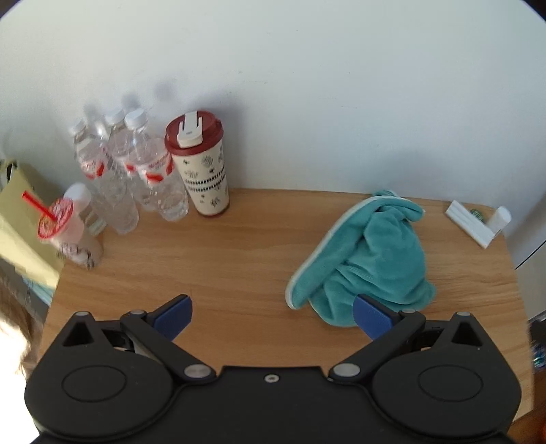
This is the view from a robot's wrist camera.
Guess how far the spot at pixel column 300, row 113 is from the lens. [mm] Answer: 358
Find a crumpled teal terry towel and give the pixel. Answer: column 375, row 259
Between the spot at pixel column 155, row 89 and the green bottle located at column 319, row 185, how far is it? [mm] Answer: Not in view
